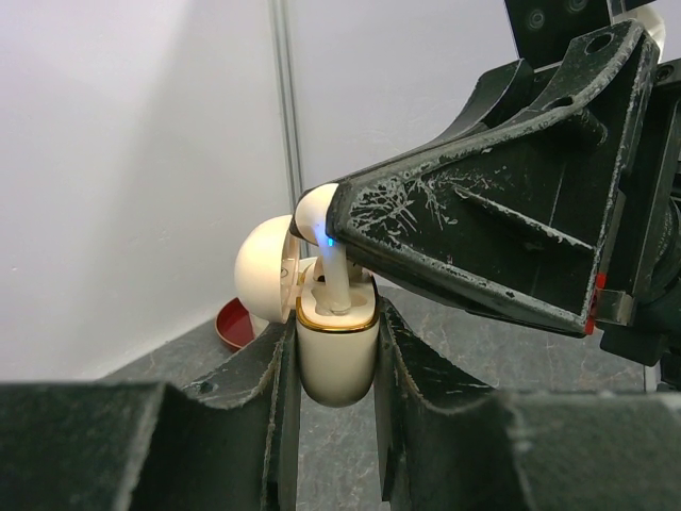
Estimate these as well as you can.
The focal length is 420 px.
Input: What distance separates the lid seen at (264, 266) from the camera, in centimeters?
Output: 11.5 cm
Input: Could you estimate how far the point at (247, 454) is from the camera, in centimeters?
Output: 5.5 cm
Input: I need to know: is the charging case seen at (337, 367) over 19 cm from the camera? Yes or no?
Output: no
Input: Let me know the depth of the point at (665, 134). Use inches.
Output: 5.3 in
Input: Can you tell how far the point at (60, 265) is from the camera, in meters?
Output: 0.611 m
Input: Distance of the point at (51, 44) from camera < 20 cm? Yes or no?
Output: no
